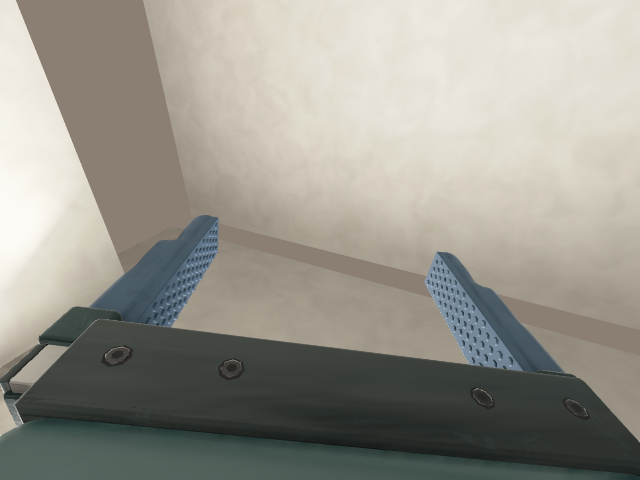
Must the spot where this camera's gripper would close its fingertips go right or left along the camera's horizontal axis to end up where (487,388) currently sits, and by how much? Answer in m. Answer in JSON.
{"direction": "right", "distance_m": 0.032}

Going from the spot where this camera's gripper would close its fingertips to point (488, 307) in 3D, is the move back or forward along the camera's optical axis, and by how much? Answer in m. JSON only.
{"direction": "back", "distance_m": 0.040}

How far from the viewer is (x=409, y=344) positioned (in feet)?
9.01

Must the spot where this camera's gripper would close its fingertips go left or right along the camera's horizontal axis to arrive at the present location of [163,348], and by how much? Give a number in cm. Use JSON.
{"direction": "left", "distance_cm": 3.4}

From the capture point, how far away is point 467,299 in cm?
12.0

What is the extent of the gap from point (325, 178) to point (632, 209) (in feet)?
9.47

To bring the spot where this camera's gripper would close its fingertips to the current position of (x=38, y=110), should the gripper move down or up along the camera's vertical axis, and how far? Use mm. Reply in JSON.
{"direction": "up", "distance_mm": 944}

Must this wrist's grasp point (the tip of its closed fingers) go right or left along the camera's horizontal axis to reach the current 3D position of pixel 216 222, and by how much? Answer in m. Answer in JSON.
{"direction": "left", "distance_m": 0.053}

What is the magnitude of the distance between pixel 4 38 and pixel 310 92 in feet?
7.74

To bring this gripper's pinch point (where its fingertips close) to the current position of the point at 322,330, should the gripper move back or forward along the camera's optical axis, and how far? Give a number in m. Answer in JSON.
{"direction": "forward", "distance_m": 2.721}

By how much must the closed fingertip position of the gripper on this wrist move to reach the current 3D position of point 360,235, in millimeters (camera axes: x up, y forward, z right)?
(64, 3651, 517)

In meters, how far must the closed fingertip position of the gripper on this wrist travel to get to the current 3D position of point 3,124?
2.93

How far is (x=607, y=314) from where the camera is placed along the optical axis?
302.6 cm

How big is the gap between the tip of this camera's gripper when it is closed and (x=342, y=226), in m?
3.72

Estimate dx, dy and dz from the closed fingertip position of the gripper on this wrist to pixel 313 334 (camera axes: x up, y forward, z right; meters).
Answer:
(-0.899, 2.677, -0.066)

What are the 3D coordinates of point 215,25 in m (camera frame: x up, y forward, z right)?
(2.407, 3.317, -1.172)

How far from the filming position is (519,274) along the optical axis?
3.20 meters

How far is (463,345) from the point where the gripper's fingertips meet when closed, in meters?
0.07

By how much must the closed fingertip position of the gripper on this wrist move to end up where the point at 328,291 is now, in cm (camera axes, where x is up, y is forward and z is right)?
(-58.2, 321.9, 9.3)

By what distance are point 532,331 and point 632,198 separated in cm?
143.2
